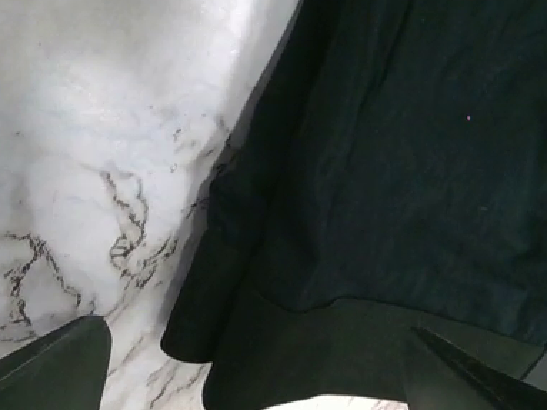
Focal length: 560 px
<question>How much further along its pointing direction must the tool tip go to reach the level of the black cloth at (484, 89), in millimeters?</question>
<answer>69mm.</answer>
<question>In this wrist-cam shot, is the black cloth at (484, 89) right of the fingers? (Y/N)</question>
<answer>Y.</answer>
